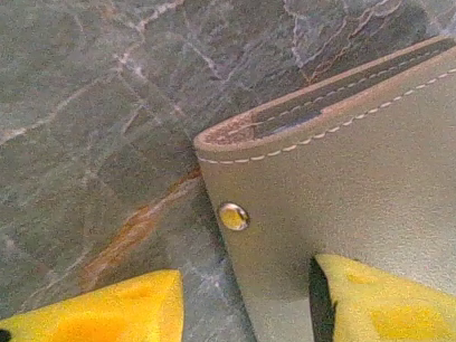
### camera view, up or down, to get the fingers pointed at the card holder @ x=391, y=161
up

### please estimate depth for the card holder
8.7 cm

### left or right of the gripper, the card holder?
right

